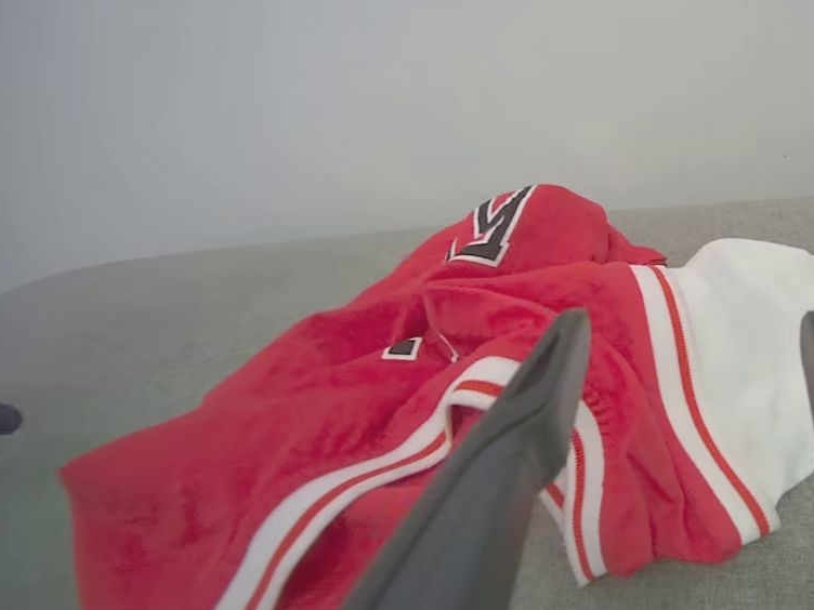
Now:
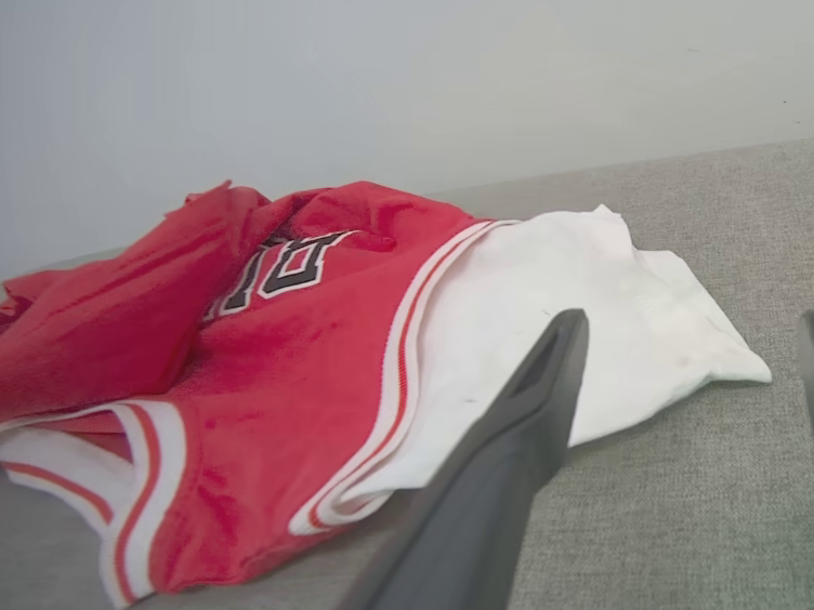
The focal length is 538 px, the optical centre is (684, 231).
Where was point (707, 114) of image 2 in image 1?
[711, 162]
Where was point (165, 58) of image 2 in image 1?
[205, 81]
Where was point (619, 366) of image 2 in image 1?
hidden
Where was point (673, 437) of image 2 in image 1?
hidden
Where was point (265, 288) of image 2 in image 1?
moved
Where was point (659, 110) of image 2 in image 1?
[667, 156]
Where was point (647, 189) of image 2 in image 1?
[653, 237]
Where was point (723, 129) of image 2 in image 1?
[725, 177]
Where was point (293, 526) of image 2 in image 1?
moved
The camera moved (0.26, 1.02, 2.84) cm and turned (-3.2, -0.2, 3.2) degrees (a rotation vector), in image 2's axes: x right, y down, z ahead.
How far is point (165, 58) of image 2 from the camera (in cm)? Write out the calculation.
Match in image 1: (205, 81)
Lens distortion: too large to triangulate
Depth: about 46.8 cm
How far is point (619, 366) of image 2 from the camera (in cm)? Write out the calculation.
Match in image 1: hidden, so can't triangulate
Depth: about 17.1 cm
